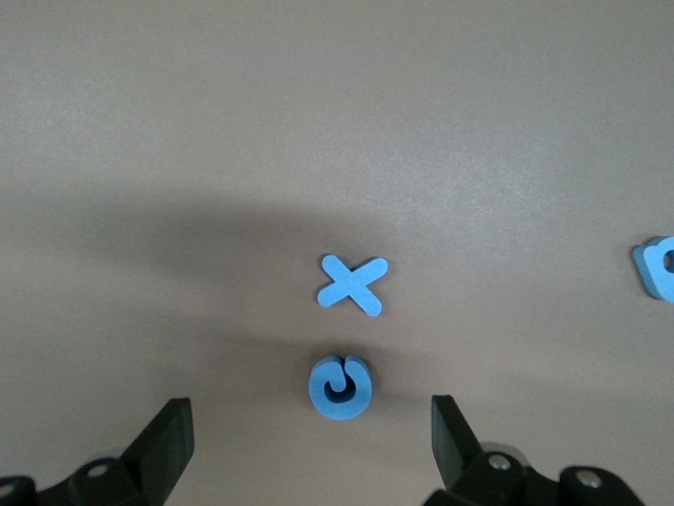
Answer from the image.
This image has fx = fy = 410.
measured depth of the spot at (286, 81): 192 mm.
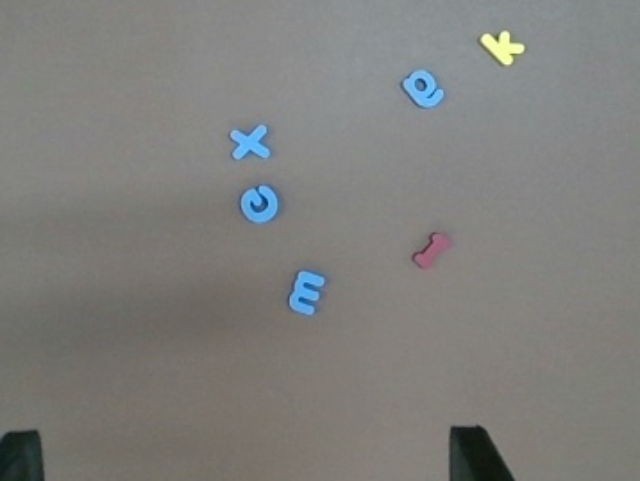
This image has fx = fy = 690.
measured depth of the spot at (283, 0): 571 mm.
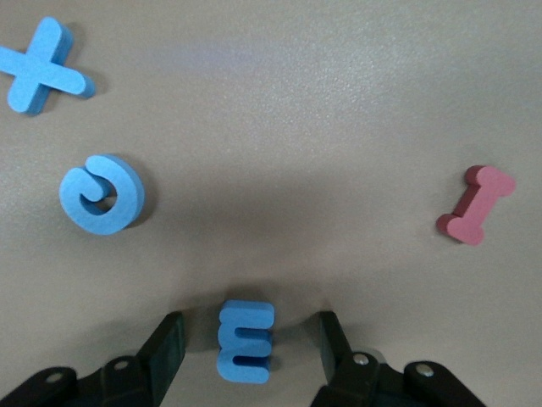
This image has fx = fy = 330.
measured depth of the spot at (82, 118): 133 mm.
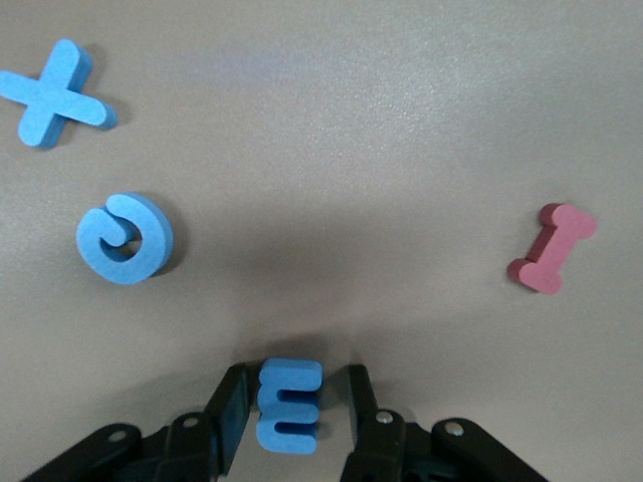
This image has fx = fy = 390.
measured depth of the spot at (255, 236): 144 mm.
